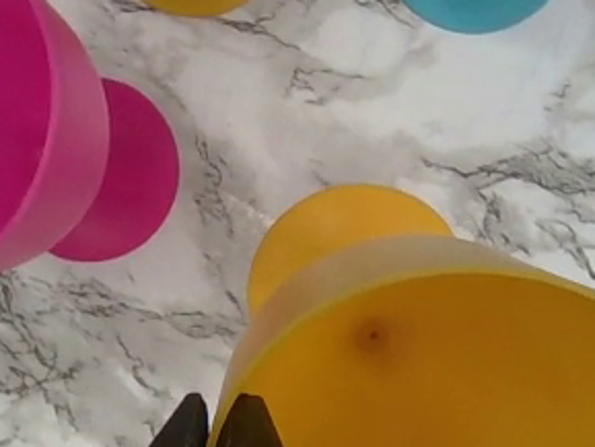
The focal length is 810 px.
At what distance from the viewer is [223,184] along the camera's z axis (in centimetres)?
32.9

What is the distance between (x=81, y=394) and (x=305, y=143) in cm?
13.8

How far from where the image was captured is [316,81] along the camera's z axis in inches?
13.00

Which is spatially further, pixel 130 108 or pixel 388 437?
pixel 130 108

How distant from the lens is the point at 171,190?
1.076 ft

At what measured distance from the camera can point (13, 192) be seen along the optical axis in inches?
9.91

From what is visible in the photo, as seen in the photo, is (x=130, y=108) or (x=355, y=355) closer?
(x=355, y=355)

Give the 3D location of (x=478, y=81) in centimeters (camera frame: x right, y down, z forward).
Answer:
(7.1, -5.5, 32.9)

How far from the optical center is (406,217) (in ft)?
1.002

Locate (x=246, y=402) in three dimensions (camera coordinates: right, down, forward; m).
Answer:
(-0.009, 0.030, 0.132)

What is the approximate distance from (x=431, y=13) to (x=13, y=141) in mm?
169

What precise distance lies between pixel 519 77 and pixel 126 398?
204 millimetres

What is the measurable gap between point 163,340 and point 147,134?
8.4 centimetres

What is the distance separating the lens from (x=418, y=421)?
0.594ft

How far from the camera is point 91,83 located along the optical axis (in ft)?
0.654

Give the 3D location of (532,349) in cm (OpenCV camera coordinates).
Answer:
(4.7, 2.5, 16.3)

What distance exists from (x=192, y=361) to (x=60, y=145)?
17.4 cm

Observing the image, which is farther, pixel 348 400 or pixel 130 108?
pixel 130 108

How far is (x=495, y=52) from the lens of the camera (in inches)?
12.96

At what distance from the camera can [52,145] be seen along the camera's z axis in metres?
0.163

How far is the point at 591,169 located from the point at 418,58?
81 millimetres
